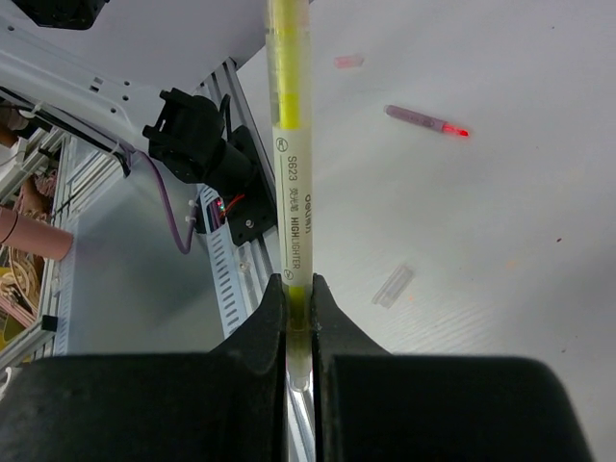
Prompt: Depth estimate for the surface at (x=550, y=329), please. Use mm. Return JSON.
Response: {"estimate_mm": 268}

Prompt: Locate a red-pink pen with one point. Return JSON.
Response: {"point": [426, 120]}

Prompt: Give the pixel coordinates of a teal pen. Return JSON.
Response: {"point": null}

